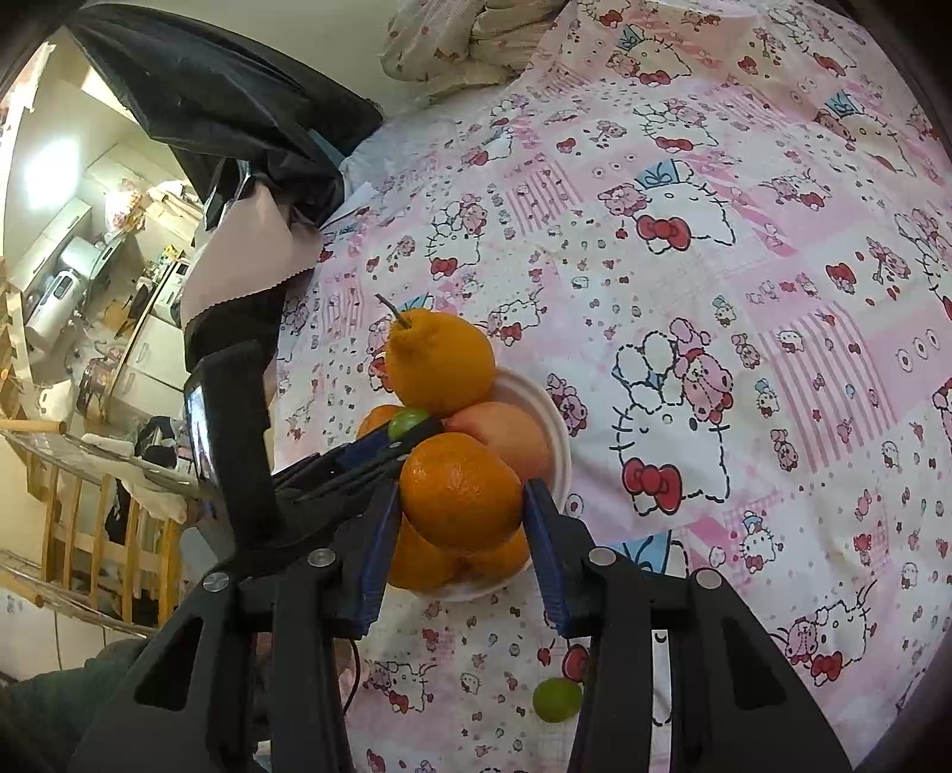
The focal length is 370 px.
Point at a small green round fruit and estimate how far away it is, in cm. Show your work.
Pixel: (408, 420)
Opposite edges: (387, 432), (421, 409)
Apparent size = √((421 - 387)² + (432 - 409)²) = 41 px
True size ≈ 2.9 cm
Depth = focal length × true size / apparent size = 370 × 2.9 / 41 = 26.2 cm
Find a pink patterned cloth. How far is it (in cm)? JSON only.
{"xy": [695, 223], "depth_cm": 24.5}
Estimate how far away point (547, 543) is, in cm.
8.4
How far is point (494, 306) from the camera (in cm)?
36.2
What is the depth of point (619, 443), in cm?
24.0
